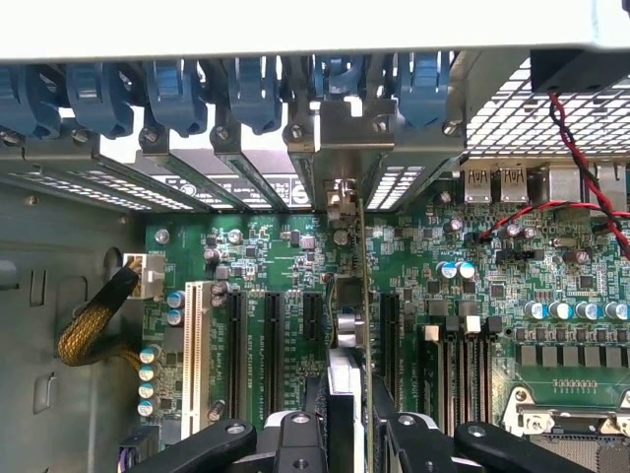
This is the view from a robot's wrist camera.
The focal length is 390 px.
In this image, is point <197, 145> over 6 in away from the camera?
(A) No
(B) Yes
(A) No
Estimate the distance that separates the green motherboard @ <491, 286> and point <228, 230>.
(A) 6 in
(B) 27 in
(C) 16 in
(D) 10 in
(A) 6 in
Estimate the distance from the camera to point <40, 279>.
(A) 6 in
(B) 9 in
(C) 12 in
(A) 6 in
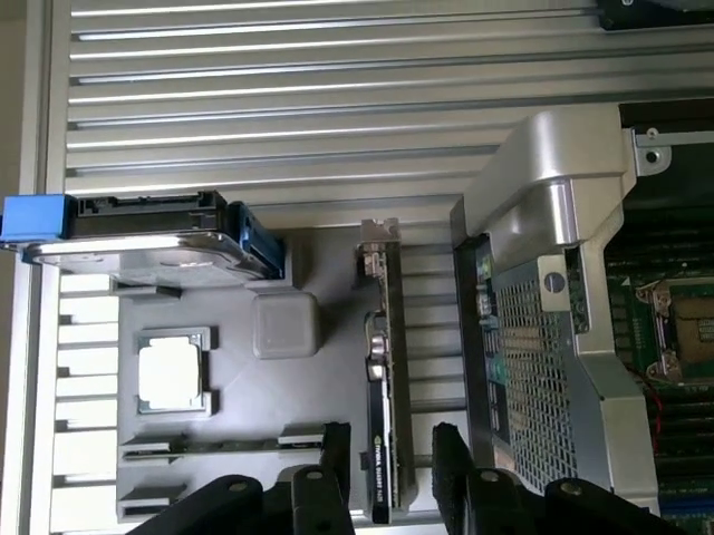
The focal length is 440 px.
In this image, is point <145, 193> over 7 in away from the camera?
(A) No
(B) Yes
(B) Yes
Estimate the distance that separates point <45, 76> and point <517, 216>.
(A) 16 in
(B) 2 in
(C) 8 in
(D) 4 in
(A) 16 in
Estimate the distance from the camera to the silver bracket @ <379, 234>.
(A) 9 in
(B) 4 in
(A) 9 in
